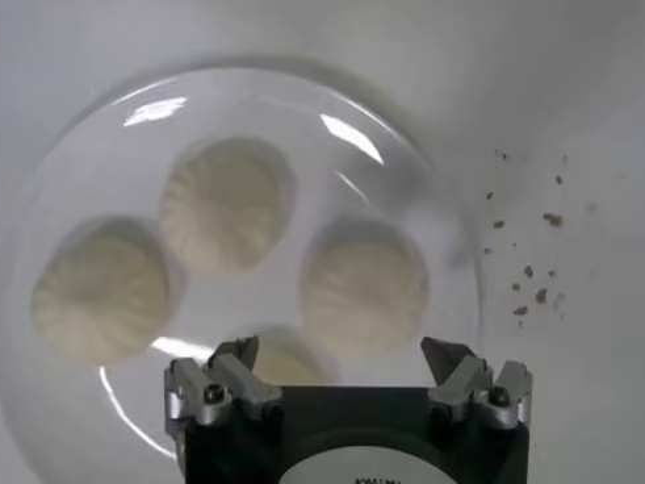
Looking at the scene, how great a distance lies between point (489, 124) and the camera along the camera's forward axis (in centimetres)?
31.2

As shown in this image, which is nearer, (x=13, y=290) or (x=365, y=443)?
(x=365, y=443)

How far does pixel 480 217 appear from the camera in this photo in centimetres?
30.9

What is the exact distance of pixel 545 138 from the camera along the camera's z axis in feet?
1.03

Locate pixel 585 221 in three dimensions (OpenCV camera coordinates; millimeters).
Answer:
(192, -15, 313)

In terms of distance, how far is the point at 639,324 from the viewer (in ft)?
1.02

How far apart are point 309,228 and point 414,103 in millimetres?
118

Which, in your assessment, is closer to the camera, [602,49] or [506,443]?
[506,443]

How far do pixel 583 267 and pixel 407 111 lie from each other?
171 millimetres

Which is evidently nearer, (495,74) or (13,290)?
(13,290)

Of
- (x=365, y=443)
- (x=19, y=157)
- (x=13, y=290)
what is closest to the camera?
(x=365, y=443)

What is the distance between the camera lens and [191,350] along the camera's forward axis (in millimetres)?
294

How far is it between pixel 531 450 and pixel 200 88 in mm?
338

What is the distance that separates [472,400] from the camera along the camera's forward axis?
0.15 metres

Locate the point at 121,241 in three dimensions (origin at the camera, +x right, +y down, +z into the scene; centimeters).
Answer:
(-13.5, 0.0, 28.8)

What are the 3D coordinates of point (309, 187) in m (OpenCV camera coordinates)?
(-0.009, -0.038, 0.299)

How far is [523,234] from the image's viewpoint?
310 mm

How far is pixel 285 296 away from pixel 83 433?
158mm

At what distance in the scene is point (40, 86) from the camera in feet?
0.98

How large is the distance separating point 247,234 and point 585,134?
0.26 metres

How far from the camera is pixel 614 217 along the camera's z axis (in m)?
0.32

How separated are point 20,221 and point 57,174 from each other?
0.123 ft

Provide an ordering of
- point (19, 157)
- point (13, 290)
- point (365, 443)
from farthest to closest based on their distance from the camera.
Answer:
point (19, 157) → point (13, 290) → point (365, 443)
